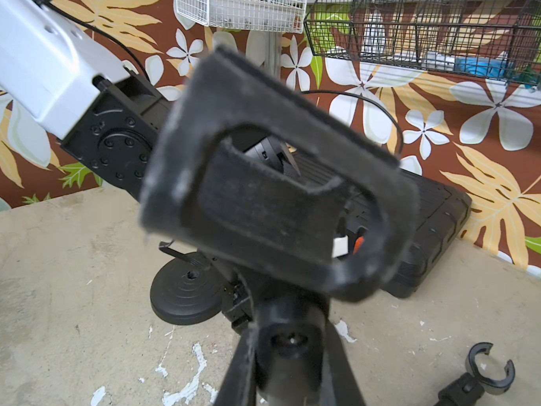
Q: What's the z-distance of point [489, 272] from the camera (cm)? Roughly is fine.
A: about 43 centimetres
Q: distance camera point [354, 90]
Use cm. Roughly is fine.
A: about 63 centimetres
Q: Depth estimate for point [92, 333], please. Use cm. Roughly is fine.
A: about 34 centimetres
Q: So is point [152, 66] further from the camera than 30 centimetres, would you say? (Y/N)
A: Y
